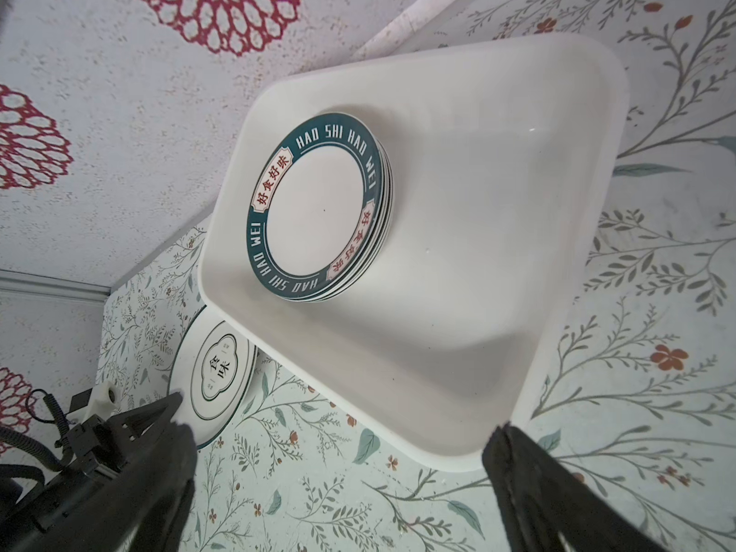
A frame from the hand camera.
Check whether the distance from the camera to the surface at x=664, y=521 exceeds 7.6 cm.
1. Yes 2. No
1
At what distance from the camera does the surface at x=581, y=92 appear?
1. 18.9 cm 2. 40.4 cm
1
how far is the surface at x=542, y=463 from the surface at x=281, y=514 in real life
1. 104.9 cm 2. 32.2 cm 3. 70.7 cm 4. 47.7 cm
2
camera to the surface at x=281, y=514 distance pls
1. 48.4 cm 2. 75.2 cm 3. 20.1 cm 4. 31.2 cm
4
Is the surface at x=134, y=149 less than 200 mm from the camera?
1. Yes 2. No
2
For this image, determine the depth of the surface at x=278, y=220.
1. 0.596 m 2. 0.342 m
2
